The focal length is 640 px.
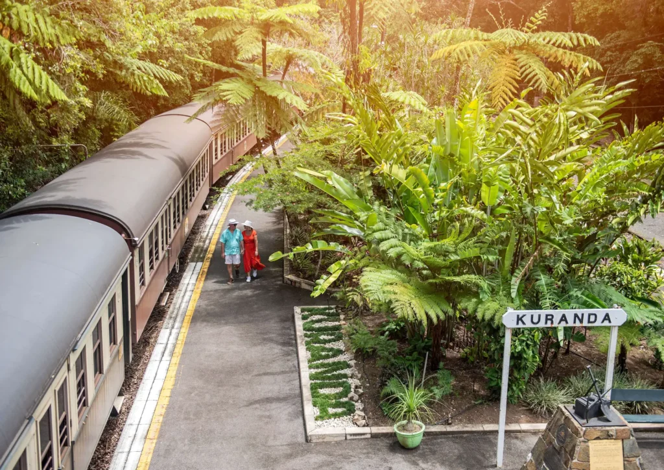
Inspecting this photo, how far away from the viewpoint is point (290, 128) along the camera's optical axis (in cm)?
1402

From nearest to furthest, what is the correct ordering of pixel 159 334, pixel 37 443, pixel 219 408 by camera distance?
pixel 37 443 < pixel 219 408 < pixel 159 334

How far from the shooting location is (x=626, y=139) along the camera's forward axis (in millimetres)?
9461

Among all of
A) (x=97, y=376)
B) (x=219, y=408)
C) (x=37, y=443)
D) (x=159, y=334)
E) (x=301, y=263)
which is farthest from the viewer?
(x=301, y=263)

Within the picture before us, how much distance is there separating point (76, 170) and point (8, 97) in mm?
2546

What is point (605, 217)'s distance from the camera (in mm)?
9047

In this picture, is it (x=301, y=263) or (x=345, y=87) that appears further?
(x=301, y=263)

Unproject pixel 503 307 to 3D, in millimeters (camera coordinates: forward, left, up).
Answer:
(8047, -2151, -907)

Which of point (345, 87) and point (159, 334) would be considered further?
point (159, 334)

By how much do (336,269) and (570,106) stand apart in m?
3.86

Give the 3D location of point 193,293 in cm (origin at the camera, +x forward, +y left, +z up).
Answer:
(1322, 285, -121)

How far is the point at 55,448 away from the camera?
5.80 m

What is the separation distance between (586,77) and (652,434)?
74.8ft

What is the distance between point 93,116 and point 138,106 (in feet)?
17.6

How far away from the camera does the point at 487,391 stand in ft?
30.5

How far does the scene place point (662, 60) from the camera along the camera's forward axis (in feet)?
83.6

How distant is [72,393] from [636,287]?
7533 mm

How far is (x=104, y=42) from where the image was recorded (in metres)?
14.0

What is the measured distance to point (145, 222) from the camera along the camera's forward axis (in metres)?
10.0

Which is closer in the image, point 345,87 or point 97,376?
point 97,376

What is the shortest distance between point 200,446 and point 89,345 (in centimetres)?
205

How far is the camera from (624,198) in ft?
28.4

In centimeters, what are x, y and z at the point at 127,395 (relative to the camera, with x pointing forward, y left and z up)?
(930, 296, -232)
